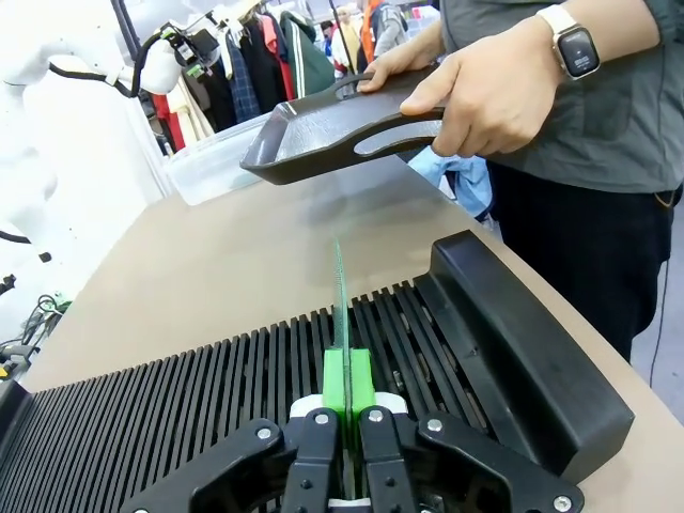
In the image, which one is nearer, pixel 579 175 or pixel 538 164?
pixel 579 175

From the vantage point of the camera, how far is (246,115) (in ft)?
5.800

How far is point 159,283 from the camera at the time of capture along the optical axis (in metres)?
0.468

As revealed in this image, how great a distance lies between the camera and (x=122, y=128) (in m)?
1.685

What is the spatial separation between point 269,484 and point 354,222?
0.349 meters

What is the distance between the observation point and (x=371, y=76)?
0.576 meters

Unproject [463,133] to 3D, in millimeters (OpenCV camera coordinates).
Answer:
(89, -98, 266)

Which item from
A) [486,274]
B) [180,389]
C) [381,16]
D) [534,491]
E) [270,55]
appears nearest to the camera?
[534,491]

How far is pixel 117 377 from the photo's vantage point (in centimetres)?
27.4

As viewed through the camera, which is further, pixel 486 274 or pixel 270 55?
pixel 270 55

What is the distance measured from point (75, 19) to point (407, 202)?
2.842ft

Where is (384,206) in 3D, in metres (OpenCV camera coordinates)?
(0.048, -0.068, 0.443)

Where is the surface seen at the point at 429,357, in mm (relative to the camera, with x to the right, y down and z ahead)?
(48, 52, 211)

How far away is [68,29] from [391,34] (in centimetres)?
282.2

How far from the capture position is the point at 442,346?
0.709 ft

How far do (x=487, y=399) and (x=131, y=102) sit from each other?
232.4 centimetres

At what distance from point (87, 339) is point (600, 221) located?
60.1 cm

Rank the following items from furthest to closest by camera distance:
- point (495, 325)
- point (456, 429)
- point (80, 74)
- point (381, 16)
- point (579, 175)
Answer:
point (381, 16) > point (80, 74) > point (579, 175) > point (495, 325) > point (456, 429)

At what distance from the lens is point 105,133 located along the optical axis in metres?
1.598

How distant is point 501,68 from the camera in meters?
0.236

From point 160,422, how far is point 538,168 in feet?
1.357

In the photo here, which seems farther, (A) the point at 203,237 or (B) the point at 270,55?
(B) the point at 270,55

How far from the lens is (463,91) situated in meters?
0.246
